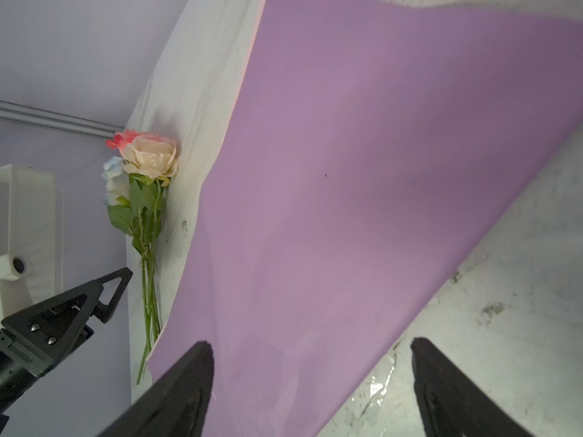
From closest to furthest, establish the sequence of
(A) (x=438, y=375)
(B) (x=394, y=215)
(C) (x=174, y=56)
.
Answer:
(A) (x=438, y=375) → (B) (x=394, y=215) → (C) (x=174, y=56)

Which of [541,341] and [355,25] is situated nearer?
[541,341]

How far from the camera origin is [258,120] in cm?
24.4

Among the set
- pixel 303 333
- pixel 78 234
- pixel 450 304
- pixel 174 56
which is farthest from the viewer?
pixel 78 234

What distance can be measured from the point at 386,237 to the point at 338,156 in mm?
64

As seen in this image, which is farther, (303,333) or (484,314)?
(303,333)

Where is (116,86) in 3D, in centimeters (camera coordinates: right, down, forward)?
(-38.4, -27.4, 56.6)

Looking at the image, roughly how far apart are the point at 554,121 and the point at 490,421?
4.37 inches

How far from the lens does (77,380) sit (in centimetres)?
61.9

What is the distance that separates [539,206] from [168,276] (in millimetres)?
485

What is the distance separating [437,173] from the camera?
0.127 m

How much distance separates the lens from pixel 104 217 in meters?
0.695

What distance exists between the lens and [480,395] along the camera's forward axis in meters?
0.063

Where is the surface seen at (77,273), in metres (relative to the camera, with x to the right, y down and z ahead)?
(-0.521, 0.126, 0.645)

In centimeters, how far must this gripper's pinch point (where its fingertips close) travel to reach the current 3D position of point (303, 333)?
11.4

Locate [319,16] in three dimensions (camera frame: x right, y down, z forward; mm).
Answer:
(23, -148, 186)

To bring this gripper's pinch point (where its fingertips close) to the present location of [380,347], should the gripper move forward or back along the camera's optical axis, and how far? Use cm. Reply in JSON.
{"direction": "forward", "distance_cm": 5.7}

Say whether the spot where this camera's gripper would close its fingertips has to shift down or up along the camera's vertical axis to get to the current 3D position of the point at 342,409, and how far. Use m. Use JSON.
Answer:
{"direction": "down", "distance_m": 0.079}

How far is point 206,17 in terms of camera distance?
1.081ft

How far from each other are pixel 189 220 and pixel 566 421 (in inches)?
15.40

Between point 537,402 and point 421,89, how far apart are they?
0.491ft

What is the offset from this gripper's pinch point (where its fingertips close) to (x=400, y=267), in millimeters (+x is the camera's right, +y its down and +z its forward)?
(60, -20, 47)

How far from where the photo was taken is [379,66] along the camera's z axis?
0.495 ft

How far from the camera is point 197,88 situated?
35.3 centimetres

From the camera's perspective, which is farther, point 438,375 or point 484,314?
point 484,314

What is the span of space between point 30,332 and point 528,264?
16.73 inches

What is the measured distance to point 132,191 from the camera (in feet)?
1.510
